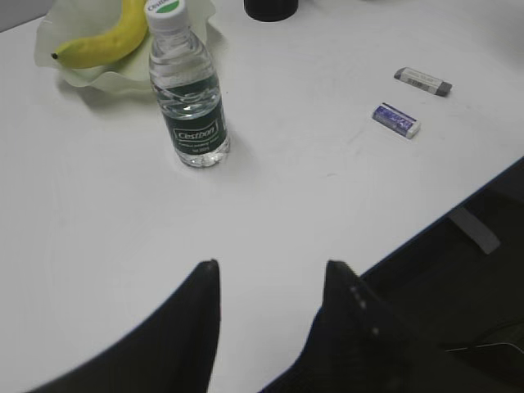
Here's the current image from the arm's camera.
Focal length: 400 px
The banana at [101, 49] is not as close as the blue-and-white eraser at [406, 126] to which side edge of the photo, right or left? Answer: right
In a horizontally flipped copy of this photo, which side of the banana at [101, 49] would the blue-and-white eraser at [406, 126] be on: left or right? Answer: left
